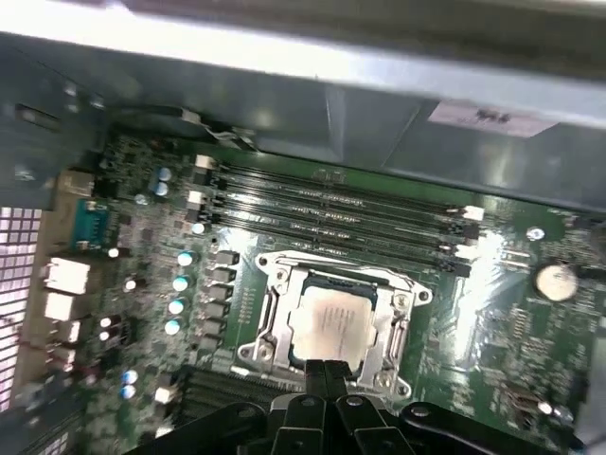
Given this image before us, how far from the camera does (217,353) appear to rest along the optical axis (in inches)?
9.05

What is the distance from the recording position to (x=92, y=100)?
175 millimetres

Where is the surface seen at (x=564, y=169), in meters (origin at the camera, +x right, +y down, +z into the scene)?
(0.098, -0.024, 0.139)

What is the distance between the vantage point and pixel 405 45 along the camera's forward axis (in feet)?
0.224

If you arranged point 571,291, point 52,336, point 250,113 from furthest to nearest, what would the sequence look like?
point 52,336
point 571,291
point 250,113

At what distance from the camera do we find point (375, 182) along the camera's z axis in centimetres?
21.6

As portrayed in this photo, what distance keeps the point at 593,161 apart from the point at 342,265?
0.128 meters

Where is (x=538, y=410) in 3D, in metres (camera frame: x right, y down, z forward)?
(0.128, 0.096, 0.201)

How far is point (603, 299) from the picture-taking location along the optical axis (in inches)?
8.10

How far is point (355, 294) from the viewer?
215 mm

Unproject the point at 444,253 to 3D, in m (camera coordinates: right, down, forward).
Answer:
(0.080, 0.012, 0.211)

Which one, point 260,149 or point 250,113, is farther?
point 260,149

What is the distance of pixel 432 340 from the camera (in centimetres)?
21.6

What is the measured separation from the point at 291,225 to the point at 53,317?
0.475 feet

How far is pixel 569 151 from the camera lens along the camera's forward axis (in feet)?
0.383

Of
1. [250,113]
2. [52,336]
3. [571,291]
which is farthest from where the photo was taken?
[52,336]

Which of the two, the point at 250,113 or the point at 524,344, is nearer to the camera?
the point at 250,113

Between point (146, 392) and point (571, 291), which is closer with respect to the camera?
point (571, 291)

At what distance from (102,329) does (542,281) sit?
257 mm

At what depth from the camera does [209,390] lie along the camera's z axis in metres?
0.228

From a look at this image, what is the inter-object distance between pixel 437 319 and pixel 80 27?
0.208 meters

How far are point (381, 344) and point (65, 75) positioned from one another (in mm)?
201

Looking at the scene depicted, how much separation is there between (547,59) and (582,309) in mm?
195
